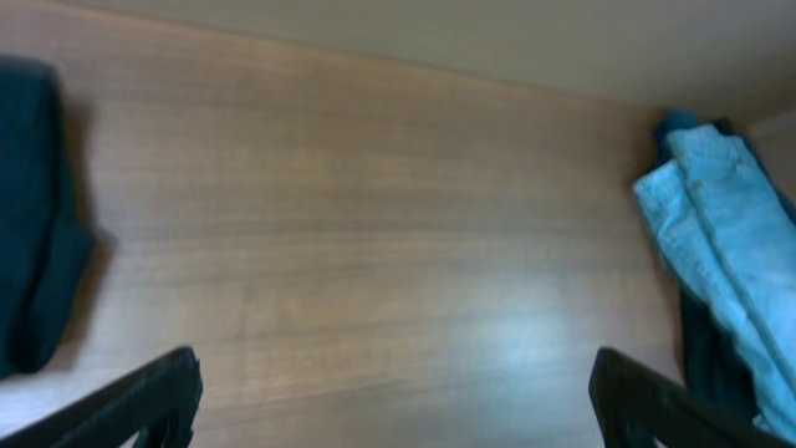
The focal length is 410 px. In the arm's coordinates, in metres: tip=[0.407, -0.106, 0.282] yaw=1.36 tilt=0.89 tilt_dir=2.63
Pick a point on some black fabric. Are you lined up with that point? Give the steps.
Black fabric: pixel (45, 240)
Spot straight below the gripper: (276, 380)
Gap right in the image ~ -0.180 m
Gap up in the image ~ 0.092 m
Image right, in the arm's axes = (cos(yaw), sin(yaw)) = (cos(1.36), sin(1.36)) = (0.209, 0.978)
Image up, in the arm's axes = (-sin(yaw), cos(yaw)) = (-0.978, 0.209)
Move = gap right * image right + gap up * image up = -0.180 * (0.209, 0.978) + 0.092 * (-0.978, 0.209) = (-0.128, -0.157) m
Target = tip + move = (0.407, -0.106) + (-0.128, -0.157) = (0.279, -0.263) m
Distance to move = sqrt((-0.128)**2 + (-0.157)**2) = 0.203 m
Lined up (within 0.02 m)? 0.203 >= 0.02, so no
